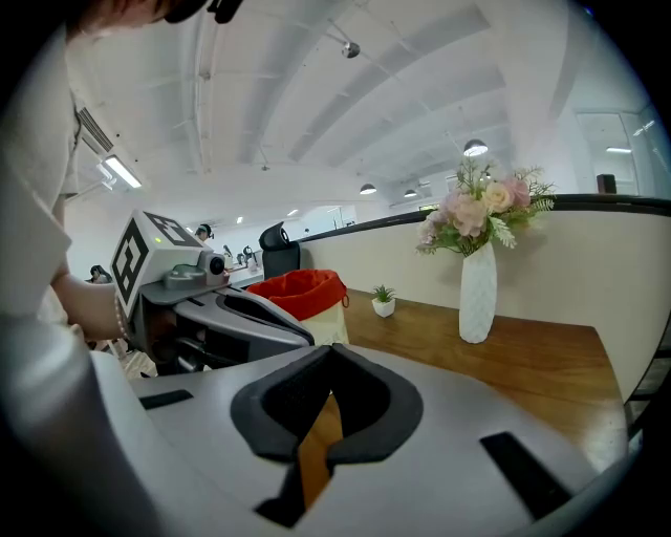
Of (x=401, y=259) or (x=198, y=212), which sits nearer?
(x=401, y=259)

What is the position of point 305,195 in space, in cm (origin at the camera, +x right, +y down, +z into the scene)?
(-85.9, -213.4, 453.0)

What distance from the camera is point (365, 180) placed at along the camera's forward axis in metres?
5.153

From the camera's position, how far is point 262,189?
3.958 metres

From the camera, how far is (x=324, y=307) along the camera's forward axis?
0.214 m

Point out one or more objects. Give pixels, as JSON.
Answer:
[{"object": "container", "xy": [299, 292]}]

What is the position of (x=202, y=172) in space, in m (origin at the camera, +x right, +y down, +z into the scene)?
(-3.282, -2.342, 2.942)

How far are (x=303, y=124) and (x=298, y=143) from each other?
63.6 cm

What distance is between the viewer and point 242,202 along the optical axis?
151.03 inches

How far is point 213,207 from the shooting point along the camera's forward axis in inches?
137.93

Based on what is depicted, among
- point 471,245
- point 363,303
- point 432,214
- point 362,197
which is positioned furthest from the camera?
point 362,197

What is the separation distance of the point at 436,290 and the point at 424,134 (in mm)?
4675

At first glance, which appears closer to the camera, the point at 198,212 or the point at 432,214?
the point at 432,214

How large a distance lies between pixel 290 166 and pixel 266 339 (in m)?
5.105

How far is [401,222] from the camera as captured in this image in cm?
46.9

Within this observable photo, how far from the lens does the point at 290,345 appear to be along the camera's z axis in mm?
99

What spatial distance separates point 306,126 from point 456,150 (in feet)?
13.565

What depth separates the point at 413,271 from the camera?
1.532 ft
